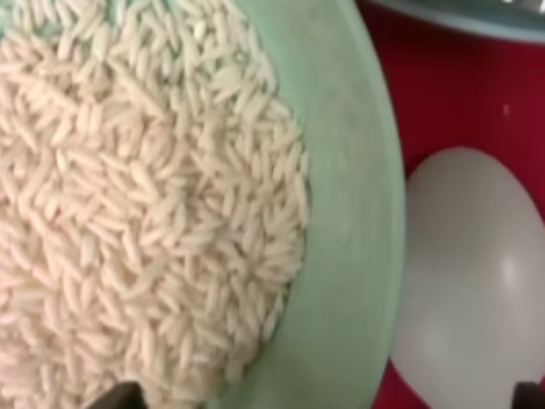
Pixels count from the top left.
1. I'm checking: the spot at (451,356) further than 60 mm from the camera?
Yes
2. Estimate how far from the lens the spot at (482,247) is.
About 116 mm
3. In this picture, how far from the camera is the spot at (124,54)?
About 114 mm
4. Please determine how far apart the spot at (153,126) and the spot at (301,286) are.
About 37 mm
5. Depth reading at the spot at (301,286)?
About 113 mm
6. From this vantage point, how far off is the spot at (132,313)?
About 114 mm
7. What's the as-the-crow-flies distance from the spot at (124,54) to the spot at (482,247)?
About 70 mm
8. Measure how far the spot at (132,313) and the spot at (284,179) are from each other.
About 34 mm
